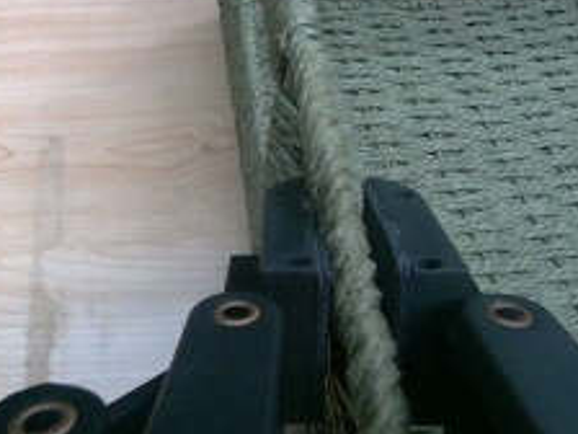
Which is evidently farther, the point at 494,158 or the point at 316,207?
the point at 494,158

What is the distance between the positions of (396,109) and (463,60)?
0.05 meters

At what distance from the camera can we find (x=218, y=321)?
7.1 centimetres

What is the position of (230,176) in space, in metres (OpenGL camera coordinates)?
(-0.023, 0.016, -0.227)

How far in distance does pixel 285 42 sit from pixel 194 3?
0.621 ft

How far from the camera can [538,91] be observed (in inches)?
10.05

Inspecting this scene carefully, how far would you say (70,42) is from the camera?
0.871 feet

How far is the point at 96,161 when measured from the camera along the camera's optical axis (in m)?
0.23

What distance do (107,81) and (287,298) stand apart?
205 mm

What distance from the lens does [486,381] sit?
63mm

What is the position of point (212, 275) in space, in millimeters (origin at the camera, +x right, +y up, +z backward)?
(-27, -21, -201)

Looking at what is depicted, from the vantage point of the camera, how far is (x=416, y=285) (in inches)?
3.04

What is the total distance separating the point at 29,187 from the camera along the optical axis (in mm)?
215

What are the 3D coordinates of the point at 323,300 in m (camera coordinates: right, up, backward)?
(0.005, -0.012, -0.080)

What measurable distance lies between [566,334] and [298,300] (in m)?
0.03

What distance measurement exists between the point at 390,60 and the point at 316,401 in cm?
21.1

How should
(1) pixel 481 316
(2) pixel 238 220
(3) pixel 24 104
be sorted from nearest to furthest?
1. (1) pixel 481 316
2. (2) pixel 238 220
3. (3) pixel 24 104

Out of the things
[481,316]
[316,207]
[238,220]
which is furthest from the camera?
[238,220]

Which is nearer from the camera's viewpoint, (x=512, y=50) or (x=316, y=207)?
(x=316, y=207)

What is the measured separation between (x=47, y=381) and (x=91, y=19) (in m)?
0.18

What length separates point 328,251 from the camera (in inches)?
3.50

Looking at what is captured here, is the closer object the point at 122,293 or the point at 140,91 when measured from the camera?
the point at 122,293

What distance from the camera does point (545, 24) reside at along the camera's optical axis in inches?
11.14
